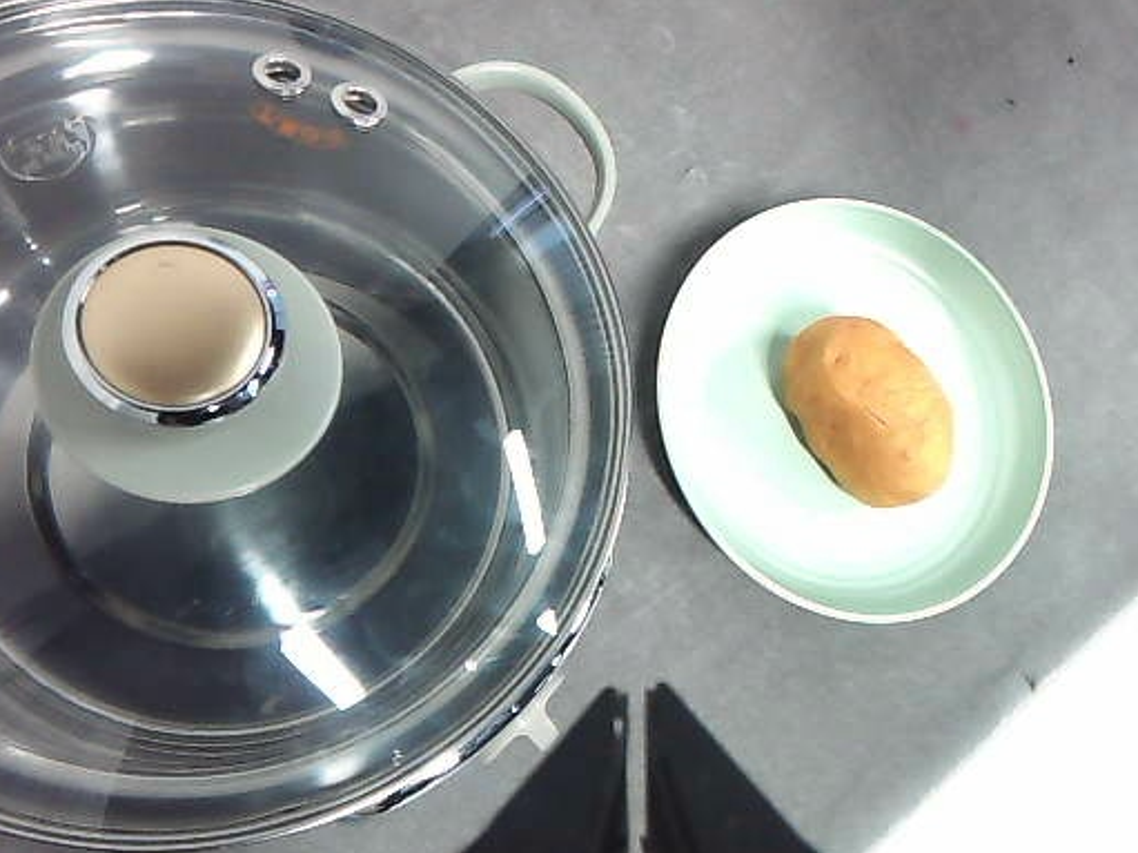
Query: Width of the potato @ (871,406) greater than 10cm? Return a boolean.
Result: False
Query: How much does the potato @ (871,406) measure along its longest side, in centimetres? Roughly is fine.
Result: 9cm.
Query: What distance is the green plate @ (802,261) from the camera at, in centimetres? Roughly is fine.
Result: 50cm.
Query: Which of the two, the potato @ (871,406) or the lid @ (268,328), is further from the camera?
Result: The potato.
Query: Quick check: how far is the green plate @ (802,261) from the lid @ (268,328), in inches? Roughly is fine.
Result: 13in.
